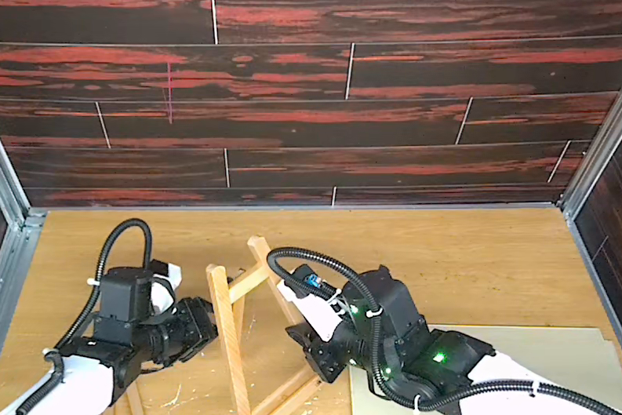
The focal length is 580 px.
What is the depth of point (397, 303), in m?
0.592
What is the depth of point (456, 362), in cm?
57.3
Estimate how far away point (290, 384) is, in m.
0.792
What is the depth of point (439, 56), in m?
0.965
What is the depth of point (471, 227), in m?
1.194
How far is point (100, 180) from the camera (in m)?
1.184
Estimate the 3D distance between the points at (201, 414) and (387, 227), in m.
0.546
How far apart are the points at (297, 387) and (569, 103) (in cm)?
74.3
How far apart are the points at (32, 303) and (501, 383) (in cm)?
87.7
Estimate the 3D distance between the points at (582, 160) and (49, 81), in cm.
102.6
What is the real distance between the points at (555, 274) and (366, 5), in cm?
62.7
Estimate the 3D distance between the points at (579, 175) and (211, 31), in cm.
78.5
